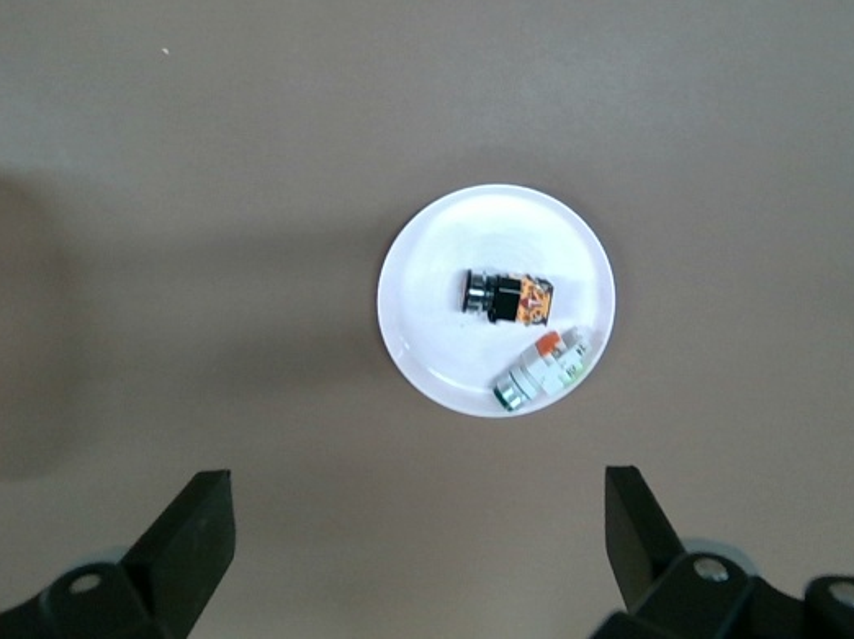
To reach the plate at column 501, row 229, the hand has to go right.
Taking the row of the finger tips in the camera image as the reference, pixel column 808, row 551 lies below it.
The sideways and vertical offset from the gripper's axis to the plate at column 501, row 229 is 0.05 metres right and 0.04 metres up.
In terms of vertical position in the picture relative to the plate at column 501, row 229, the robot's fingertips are further down.
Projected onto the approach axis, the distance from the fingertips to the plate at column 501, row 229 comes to 0.34 metres.
